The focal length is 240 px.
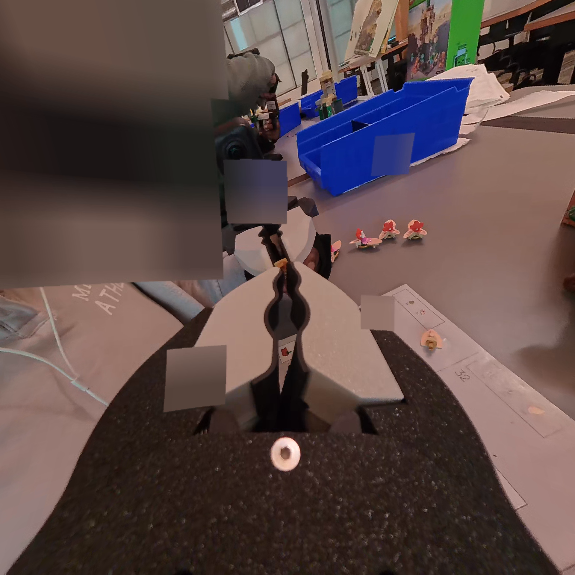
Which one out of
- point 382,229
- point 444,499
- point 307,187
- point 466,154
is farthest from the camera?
point 307,187

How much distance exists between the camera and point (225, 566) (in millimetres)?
37

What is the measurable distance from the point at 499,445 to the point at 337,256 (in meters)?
0.255

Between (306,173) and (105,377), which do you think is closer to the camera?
(105,377)

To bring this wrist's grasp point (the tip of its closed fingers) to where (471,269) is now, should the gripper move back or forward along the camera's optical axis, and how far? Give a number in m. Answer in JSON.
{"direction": "forward", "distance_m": 0.111}

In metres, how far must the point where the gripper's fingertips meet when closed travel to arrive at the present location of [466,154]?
0.505

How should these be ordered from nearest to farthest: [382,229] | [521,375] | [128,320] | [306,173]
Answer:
[521,375] < [128,320] < [382,229] < [306,173]

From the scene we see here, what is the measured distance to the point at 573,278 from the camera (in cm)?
19.5

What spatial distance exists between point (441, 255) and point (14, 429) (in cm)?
38.9

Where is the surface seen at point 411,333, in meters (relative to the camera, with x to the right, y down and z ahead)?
(0.115, 0.043, 0.225)

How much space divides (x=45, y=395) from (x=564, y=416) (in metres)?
0.329

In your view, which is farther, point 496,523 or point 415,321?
point 415,321

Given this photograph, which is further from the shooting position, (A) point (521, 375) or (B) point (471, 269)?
(B) point (471, 269)

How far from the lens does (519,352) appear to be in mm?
183

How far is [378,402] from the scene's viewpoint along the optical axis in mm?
63

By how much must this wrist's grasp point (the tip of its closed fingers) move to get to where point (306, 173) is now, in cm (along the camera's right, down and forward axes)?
(5.4, -29.9, 51.2)

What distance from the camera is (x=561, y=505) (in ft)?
0.411

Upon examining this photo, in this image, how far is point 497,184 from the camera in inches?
13.63

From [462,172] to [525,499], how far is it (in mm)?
443

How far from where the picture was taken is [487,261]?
0.837ft

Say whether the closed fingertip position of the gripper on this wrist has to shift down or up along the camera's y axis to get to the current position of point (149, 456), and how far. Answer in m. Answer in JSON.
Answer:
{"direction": "down", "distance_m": 0.047}

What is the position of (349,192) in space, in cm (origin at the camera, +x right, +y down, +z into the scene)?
(13.0, -19.7, 50.1)

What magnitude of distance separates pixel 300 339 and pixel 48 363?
191 mm

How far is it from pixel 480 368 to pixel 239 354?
0.200 m

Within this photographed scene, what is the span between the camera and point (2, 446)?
13.5cm

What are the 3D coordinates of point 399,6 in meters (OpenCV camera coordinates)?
(1.582, -3.955, 3.395)

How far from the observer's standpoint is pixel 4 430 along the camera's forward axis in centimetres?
13.9
